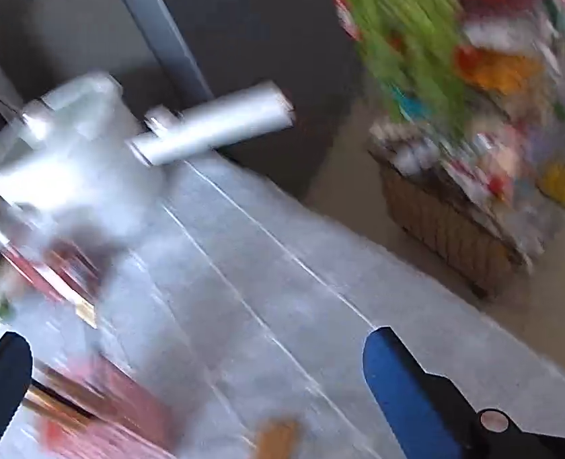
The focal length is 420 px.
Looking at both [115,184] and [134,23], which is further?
[134,23]

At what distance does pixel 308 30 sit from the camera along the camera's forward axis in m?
0.900

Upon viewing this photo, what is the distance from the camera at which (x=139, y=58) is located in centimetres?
62.4

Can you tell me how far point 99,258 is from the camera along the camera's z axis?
0.530 meters

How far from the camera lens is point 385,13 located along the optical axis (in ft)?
1.031

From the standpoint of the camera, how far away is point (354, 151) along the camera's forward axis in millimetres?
1007

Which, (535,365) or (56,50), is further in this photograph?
(56,50)

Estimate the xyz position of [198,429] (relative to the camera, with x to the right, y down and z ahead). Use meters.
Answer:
(-0.068, 0.178, 0.333)

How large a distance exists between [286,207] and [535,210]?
35.5cm

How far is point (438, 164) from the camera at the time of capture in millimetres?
535

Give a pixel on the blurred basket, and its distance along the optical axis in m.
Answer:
(112, 422), 0.253 m

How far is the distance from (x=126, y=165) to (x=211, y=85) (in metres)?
0.222

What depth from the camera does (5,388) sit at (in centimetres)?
7.7

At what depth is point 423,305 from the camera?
35.0 centimetres

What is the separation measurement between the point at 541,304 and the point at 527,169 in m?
0.291

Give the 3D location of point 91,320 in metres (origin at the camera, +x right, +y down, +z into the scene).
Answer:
(-0.231, 0.114, 0.465)

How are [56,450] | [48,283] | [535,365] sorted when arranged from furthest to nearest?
[48,283] > [535,365] > [56,450]

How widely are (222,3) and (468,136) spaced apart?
464 mm
